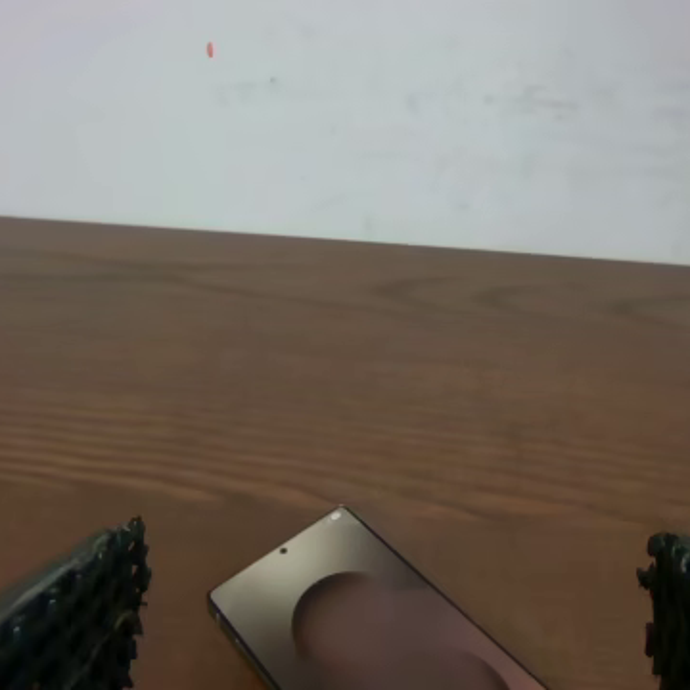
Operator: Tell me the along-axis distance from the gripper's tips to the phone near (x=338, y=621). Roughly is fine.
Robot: 11 centimeters
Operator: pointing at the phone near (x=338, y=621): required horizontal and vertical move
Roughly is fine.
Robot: 3 centimeters left / 14 centimeters down
